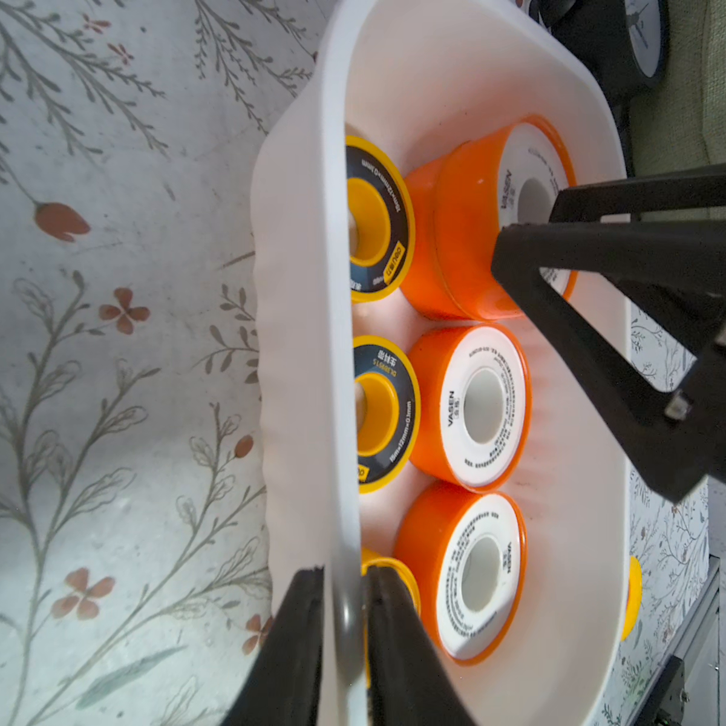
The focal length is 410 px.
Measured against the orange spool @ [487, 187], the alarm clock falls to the right in the image.
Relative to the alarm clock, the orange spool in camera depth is closer.
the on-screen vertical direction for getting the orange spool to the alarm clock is up
